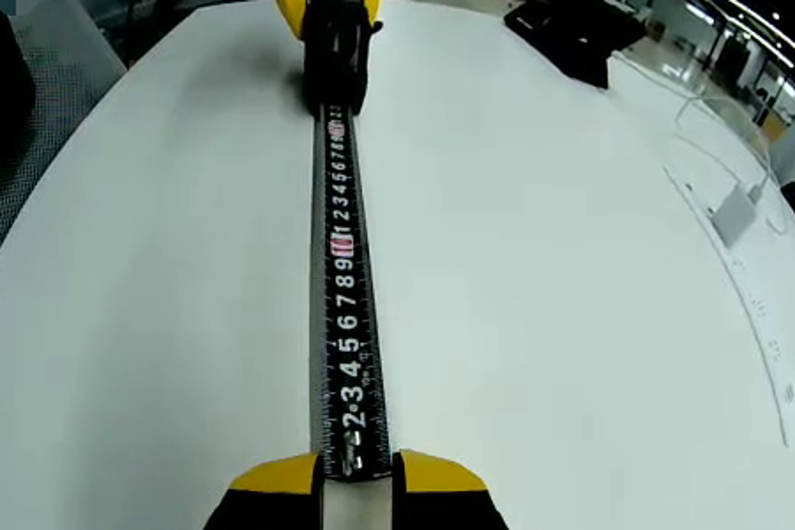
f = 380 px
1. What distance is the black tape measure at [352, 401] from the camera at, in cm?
13.3 centimetres
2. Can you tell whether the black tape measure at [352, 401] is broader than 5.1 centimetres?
no
